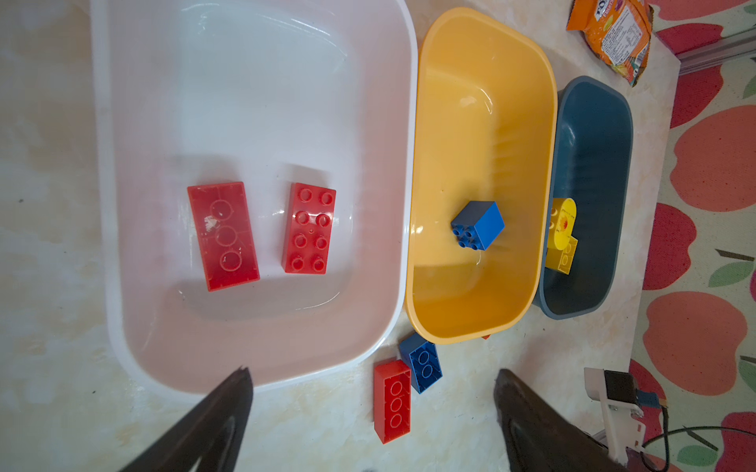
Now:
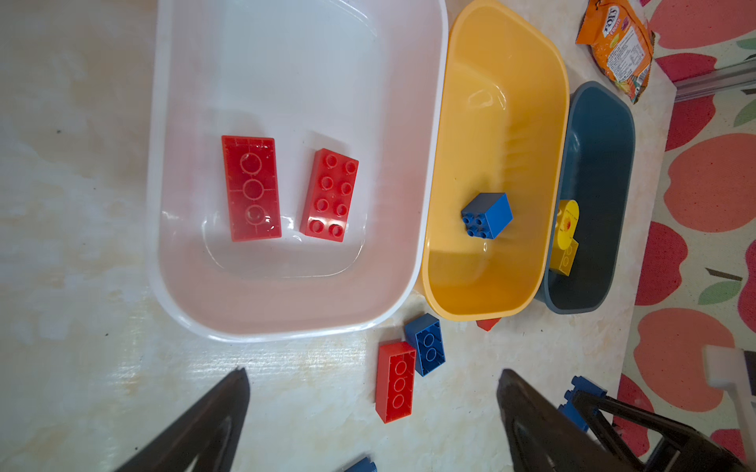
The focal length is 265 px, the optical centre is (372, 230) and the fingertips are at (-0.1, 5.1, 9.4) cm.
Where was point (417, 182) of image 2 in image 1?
[396, 209]
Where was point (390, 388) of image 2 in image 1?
[386, 409]
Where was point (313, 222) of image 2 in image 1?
[293, 259]
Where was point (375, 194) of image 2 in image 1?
[357, 219]
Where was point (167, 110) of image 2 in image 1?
[116, 184]
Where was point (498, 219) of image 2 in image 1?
[489, 229]
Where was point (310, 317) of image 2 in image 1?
[293, 360]
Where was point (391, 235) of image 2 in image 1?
[375, 262]
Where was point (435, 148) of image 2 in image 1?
[412, 170]
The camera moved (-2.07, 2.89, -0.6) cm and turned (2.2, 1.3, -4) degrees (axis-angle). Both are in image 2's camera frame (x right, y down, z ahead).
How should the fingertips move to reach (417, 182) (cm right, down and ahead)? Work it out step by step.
Match in image 1: (396, 209)
Lens distortion: small
With the camera's turn undone = (396, 209) rotated by (-2.2, -1.3, 4) degrees = (391, 221)
Shift in y = 221 − 182 = 39 px
Pixels from centre = 221 − 230 = -9 px
Depth = (focal length × move down − pixels from centre × move ahead) ÷ shift = (265 × 2.89 − (-9) × (-0.6)) ÷ 39 = (765.85 − 5.4) ÷ 39 = 760.45 ÷ 39 = 19.5 cm
Right of the camera = (x − centre x) × depth ÷ focal length = (417 − 372) × 19.5 ÷ 265 = 3.3 cm
Down from the camera = (y − centre y) × depth ÷ focal length = (182 − 230) × 19.5 ÷ 265 = -3.5 cm
From the fingertips = (right, down, depth) − fingertips = (3.3, -3.5, 19.5) − (-0.1, 5.1, 9.4) = (3.4, -8.6, 10.1) cm
Would the fingertips close on that exact spot? no
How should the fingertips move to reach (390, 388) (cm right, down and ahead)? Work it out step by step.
Match in image 1: (386, 409)
Lens distortion: small
With the camera's turn undone = (386, 409) rotated by (-2.2, -1.3, 4) degrees = (367, 424)
Shift in y = 424 − 388 = 36 px
Pixels from centre = 424 − 230 = 194 px
Depth = (focal length × move down − pixels from centre × move ahead) ÷ shift = (265 × 2.89 − 194 × (-0.6)) ÷ 36 = (765.85 − (-116.4)) ÷ 36 = 882.25 ÷ 36 = 24.5 cm
Right of the camera ≈ 1.6 cm
Down from the camera ≈ 13.6 cm
From the fingertips = (right, down, depth) − fingertips = (1.6, 13.6, 24.5) − (-0.1, 5.1, 9.4) = (1.7, 8.5, 15.1) cm
Would the fingertips close on that exact spot? no
